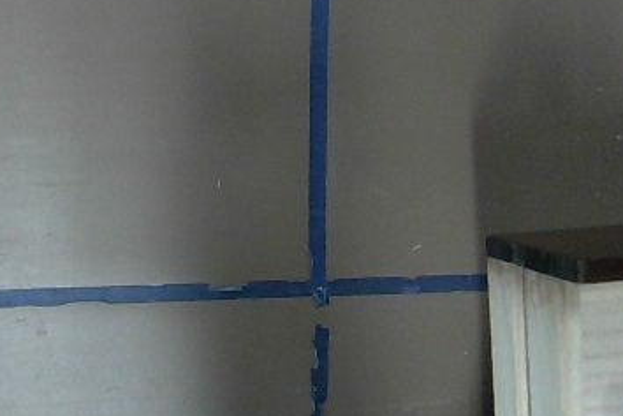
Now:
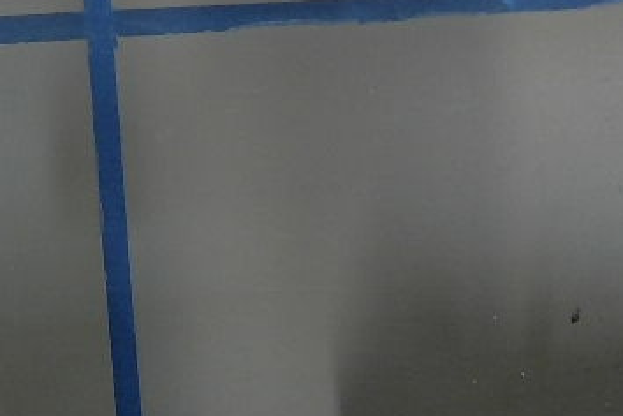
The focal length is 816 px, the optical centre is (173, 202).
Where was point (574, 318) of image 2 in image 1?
out of view
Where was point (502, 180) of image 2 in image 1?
out of view
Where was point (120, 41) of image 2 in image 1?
out of view
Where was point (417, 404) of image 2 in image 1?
[534, 151]
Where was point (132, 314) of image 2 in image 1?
[327, 59]
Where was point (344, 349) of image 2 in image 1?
[481, 102]
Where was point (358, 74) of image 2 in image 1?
out of view
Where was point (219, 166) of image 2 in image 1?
out of view
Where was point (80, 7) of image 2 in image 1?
out of view
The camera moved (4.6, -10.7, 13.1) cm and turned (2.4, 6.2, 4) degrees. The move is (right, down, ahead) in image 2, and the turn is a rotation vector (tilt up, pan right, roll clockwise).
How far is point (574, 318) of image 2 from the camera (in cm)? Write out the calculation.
Same point in image 1: out of view, so can't triangulate
Depth by eye ≈ 35.4 cm
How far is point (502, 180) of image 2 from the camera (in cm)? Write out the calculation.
Same point in image 1: out of view, so can't triangulate
Depth by eye ≈ 34.1 cm
